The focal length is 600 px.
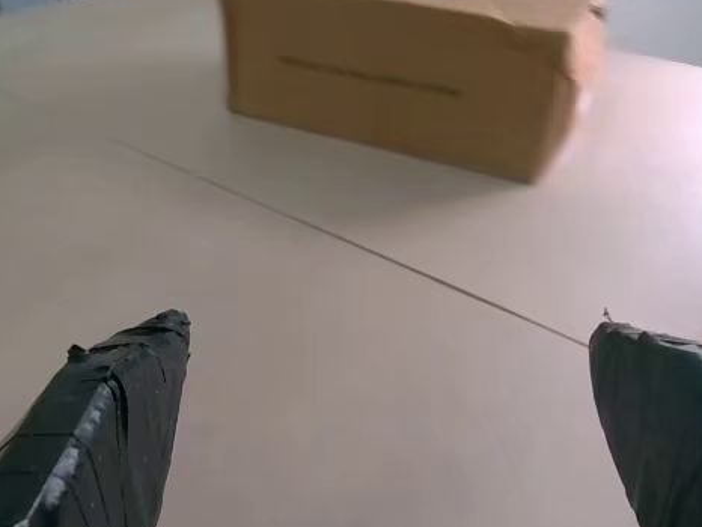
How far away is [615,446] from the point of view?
92 millimetres

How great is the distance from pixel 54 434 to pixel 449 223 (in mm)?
248

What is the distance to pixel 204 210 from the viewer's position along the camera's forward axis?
0.293 meters

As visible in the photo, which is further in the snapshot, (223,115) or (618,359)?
(223,115)

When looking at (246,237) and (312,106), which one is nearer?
(246,237)

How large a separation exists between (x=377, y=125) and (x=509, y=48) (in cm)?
8.3

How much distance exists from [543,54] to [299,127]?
146 mm

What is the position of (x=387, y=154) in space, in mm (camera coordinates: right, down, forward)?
(21, -63, 351)

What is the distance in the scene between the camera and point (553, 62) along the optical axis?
0.296 m

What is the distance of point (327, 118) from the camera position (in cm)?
35.8

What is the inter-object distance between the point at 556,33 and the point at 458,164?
82 millimetres

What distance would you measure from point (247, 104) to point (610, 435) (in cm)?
32.5

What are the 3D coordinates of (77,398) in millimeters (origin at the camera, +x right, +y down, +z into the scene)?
(-31, 15, 65)

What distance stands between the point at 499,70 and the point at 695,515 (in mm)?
272

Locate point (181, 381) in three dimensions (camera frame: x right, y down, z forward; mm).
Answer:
(-28, 19, 96)

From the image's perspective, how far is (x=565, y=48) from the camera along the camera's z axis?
29.0 cm

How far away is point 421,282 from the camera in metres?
0.252

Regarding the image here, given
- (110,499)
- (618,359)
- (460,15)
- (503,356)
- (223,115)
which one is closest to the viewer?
(110,499)

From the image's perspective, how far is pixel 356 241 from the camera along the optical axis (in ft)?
0.903

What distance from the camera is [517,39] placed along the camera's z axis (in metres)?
0.297

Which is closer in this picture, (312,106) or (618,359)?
(618,359)

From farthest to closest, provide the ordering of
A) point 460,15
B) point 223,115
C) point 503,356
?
point 223,115 > point 460,15 > point 503,356

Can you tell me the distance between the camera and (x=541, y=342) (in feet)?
0.735
